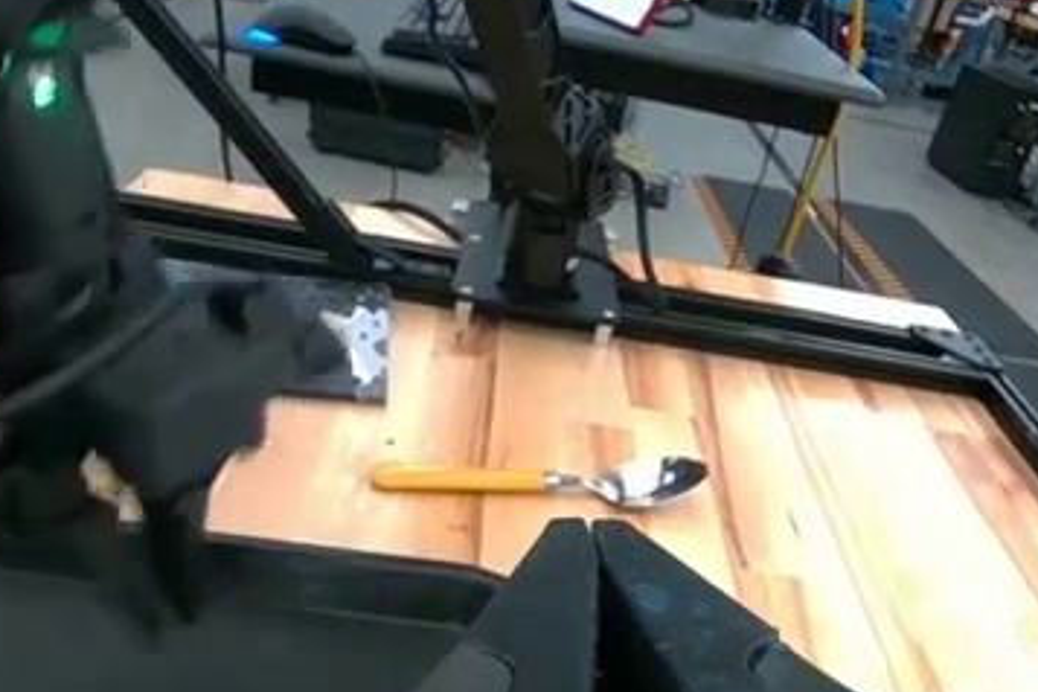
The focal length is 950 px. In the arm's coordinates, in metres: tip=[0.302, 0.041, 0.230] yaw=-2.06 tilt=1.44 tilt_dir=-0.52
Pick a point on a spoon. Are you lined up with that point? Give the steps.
Spoon: pixel (646, 484)
Where the gripper would land if it went straight down: below the image
Error right in the image ≈ 0.110 m
Error up in the image ≈ 0.364 m
Image right, in the arm's axes = (cos(yaw), sin(yaw)) = (cos(-2.06), sin(-2.06)) = (-0.470, -0.883)
Image up, in the arm's axes = (-sin(yaw), cos(yaw)) = (0.883, -0.470)
Move = error right * image right + error up * image up = 0.110 * (-0.470, -0.883) + 0.364 * (0.883, -0.470) = (0.270, -0.268) m
Target = tip + move = (0.302, 0.041) + (0.270, -0.268) = (0.572, -0.227) m
Length of the move = sqrt(0.270^2 + (-0.268)^2) = 0.380 m
Lined up (within 0.02 m)? 0.380 >= 0.02, so no
